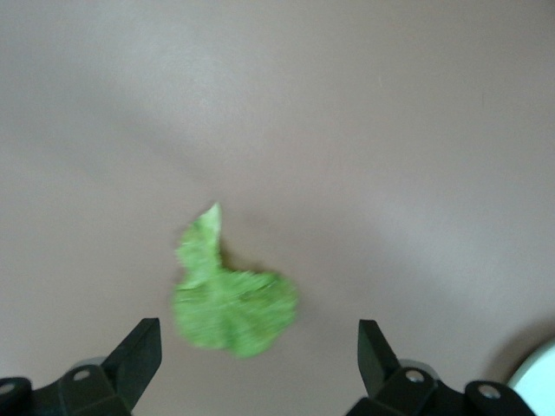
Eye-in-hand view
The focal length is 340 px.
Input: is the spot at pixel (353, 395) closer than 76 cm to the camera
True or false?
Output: true
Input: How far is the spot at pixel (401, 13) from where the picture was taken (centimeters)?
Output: around 31.8 cm
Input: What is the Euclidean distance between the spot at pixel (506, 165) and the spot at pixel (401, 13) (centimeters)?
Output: around 18.7 cm
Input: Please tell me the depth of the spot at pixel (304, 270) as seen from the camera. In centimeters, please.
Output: around 36.2 cm
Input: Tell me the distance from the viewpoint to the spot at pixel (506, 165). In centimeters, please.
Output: around 34.6 cm
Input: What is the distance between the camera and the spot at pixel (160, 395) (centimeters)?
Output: around 38.5 cm
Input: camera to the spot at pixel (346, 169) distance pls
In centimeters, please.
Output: around 34.3 cm
